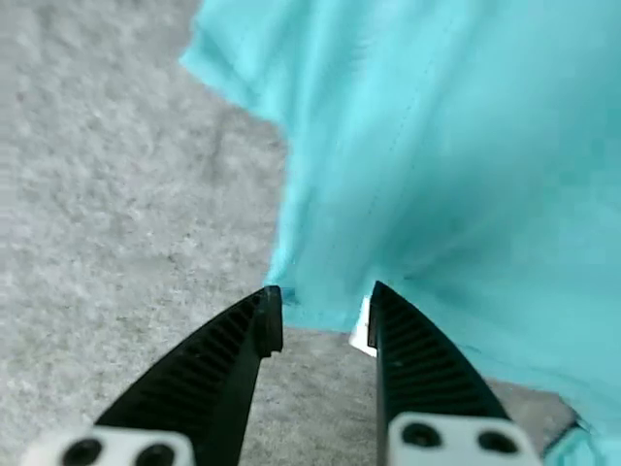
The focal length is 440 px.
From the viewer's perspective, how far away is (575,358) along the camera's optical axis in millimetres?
151

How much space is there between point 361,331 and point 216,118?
8.7 centimetres

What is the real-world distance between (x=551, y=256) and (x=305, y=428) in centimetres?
11.6

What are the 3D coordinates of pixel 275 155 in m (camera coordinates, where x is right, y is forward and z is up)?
(-0.007, 0.130, 0.021)

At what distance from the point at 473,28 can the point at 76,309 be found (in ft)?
0.501

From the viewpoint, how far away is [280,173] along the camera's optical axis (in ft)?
0.434

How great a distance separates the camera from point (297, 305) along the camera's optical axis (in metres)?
0.150

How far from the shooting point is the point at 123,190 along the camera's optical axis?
136 millimetres

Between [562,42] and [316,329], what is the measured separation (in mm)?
112

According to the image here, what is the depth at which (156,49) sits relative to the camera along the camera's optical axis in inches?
4.58

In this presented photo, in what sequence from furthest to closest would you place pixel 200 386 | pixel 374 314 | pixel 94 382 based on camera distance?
pixel 94 382
pixel 374 314
pixel 200 386

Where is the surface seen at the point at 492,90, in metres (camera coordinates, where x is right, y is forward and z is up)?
(0.051, 0.116, 0.036)

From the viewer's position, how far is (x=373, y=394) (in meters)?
0.175

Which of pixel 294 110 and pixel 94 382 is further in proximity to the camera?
pixel 94 382

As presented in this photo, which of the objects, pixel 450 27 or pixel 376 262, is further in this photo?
pixel 376 262

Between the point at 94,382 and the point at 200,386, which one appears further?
the point at 94,382

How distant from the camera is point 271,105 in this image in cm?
11.9

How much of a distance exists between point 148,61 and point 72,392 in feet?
0.445

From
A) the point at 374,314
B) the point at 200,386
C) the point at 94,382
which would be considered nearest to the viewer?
the point at 200,386

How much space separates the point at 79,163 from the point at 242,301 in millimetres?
64

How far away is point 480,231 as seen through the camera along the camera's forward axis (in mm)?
135

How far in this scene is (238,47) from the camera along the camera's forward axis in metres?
0.113

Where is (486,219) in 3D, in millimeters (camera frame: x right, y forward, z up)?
(57, 133, 2)
